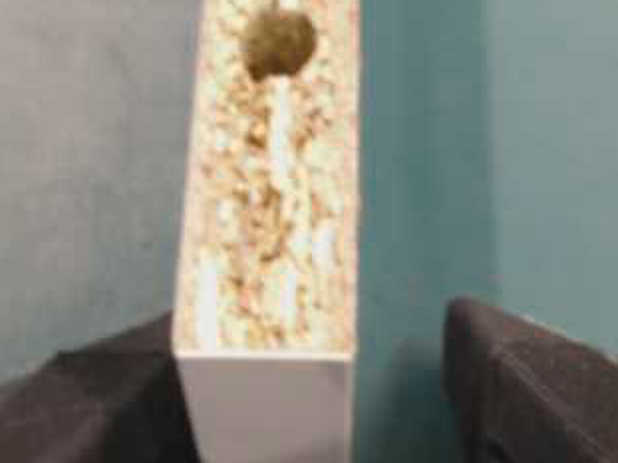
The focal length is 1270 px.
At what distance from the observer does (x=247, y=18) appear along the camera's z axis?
0.362ft

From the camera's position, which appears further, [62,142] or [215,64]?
[62,142]

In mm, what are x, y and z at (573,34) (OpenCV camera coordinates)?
(35, -26, 170)

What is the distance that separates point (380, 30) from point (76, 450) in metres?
0.09

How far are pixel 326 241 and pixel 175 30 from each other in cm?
7.9

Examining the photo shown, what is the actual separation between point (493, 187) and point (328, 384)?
67mm

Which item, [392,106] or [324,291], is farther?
[392,106]

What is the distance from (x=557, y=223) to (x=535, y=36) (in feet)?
0.09

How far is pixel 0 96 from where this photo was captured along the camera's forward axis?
167mm

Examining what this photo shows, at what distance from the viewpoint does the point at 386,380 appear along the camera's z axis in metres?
0.15

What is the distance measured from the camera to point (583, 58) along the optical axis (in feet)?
0.55

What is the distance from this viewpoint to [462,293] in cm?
15.1

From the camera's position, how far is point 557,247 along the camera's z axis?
0.507 ft

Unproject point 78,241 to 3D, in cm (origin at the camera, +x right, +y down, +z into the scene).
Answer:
(-2.9, 0.1, 15.7)

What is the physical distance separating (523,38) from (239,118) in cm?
7.5

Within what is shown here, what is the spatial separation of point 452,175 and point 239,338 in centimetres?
7.1

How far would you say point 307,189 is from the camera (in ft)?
0.33

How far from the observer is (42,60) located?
169 millimetres

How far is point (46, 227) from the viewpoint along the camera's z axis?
0.16 metres

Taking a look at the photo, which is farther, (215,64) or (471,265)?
(471,265)

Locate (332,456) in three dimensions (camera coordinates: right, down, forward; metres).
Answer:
(0.002, 0.019, 0.109)
